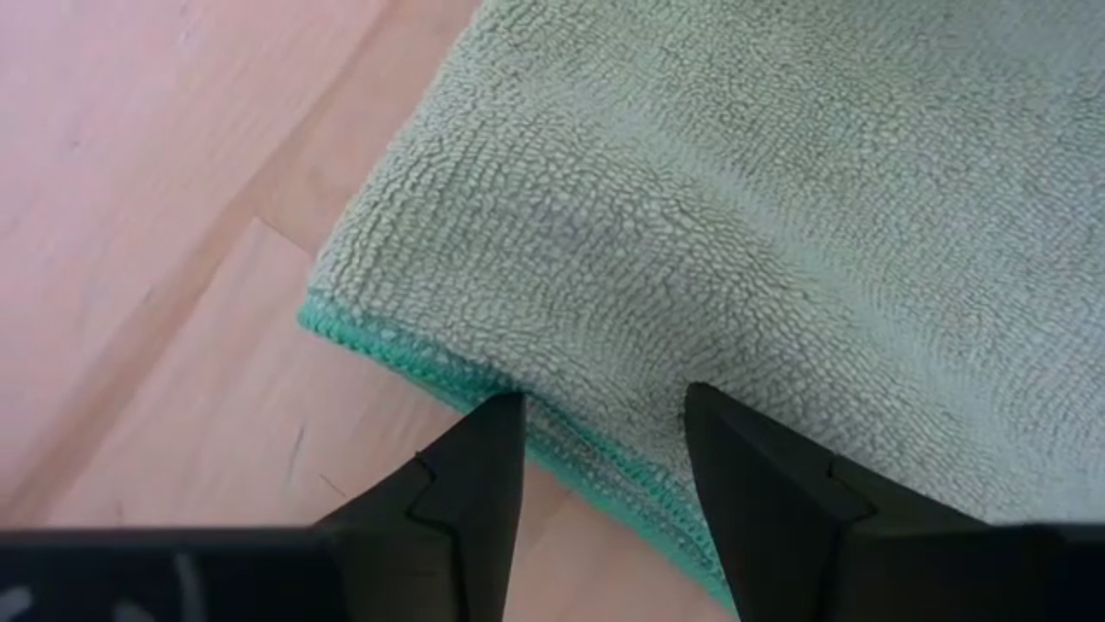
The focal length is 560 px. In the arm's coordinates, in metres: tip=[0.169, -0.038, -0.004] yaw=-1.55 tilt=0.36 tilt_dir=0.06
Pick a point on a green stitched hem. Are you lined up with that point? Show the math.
Green stitched hem: at (461, 386)
Going straight down, the gripper lands at: (608, 413)
Offset right in the image ≈ -0.029 m
Offset up in the image ≈ 0.006 m
Image right, in the arm's axes = (cos(yaw), sin(yaw)) = (cos(-1.55), sin(-1.55)) = (0.021, -1.000)
Image up, in the arm's axes = (-sin(yaw), cos(yaw)) = (1.000, 0.021)
Move = offset right × image right + offset up × image up = -0.029 × (0.021, -1.000) + 0.006 × (1.000, 0.021) = (0.005, 0.029) m
New position = tip + move = (0.169, -0.038) + (0.005, 0.029) = (0.174, -0.009) m
Distance to move = √(0.005² + 0.029²) = 0.029 m
Lined up (within 0.02 m)? 0.029 ≥ 0.02, so no
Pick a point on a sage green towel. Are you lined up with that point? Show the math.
Sage green towel: at (753, 197)
Going straight down, the gripper lands at: (608, 413)
Offset right in the image ≈ 0.030 m
Offset up in the image ≈ 0.042 m
Image right, in the arm's axes = (cos(yaw), sin(yaw)) = (cos(-1.55), sin(-1.55)) = (0.021, -1.000)
Image up, in the arm's axes = (-sin(yaw), cos(yaw)) = (1.000, 0.021)
Move = offset right × image right + offset up × image up = 0.030 × (0.021, -1.000) + 0.042 × (1.000, 0.021) = (0.043, -0.029) m
New position = tip + move = (0.169, -0.038) + (0.043, -0.029) = (0.212, -0.067) m
Distance to move = √(0.043² + (-0.029)²) = 0.052 m
Lined up (within 0.02 m)? 0.052 ≥ 0.02, so no
